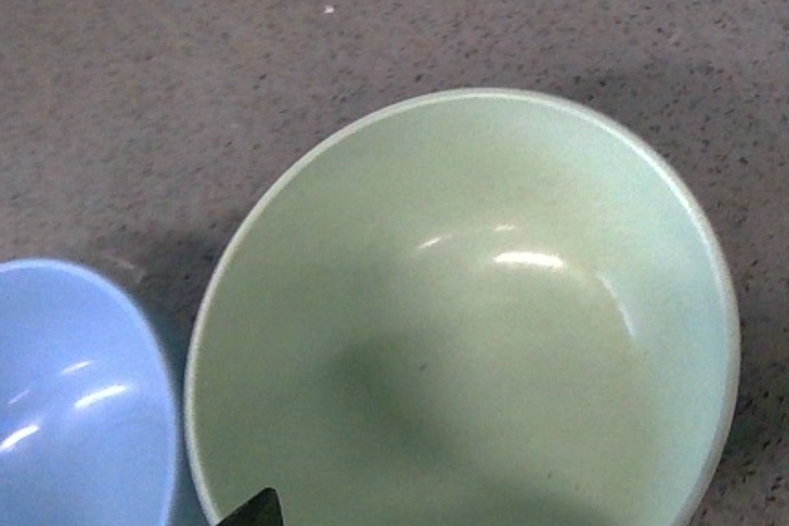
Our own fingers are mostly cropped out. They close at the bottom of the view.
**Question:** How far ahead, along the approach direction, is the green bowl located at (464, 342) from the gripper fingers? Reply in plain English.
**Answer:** Estimated 11.6 centimetres.

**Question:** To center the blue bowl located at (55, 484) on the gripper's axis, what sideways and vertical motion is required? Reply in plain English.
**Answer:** Aligning the claw with the blue bowl located at (55, 484) in the tool frame takes 16.4 centimetres left and 9.7 centimetres down.

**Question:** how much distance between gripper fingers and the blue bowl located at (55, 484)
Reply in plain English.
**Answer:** The gap is 22.3 centimetres.

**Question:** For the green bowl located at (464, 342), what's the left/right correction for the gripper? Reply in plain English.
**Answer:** 2.0 centimetres left to line up with the green bowl located at (464, 342).

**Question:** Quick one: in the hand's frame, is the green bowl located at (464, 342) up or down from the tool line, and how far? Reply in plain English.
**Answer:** In the tool frame, the vertical correction needed to align with the green bowl located at (464, 342) is 4.0 centimetres down.

